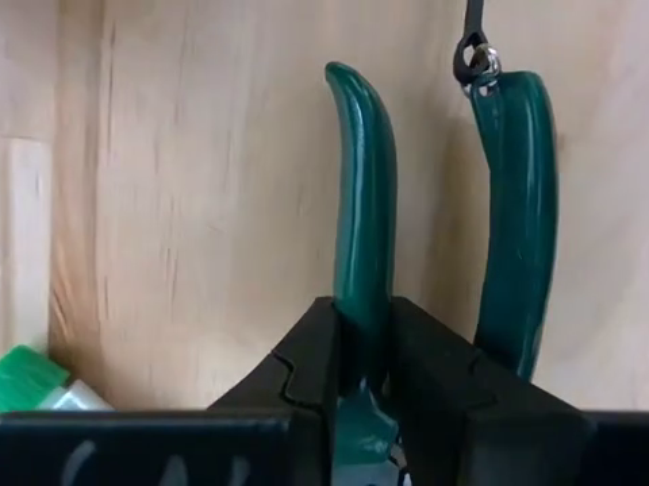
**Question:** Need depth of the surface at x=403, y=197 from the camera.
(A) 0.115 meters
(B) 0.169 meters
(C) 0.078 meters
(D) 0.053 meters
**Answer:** A

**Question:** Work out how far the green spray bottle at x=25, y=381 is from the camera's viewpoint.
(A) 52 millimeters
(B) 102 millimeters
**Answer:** B

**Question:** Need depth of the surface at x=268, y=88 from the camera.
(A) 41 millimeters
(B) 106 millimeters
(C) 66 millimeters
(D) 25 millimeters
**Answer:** B

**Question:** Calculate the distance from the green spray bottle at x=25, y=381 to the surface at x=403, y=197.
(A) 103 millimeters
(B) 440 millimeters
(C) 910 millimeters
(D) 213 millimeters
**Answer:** A

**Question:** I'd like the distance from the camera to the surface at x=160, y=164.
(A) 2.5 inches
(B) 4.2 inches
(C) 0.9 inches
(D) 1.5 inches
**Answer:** B

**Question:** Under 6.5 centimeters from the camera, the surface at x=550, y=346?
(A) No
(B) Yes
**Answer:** A

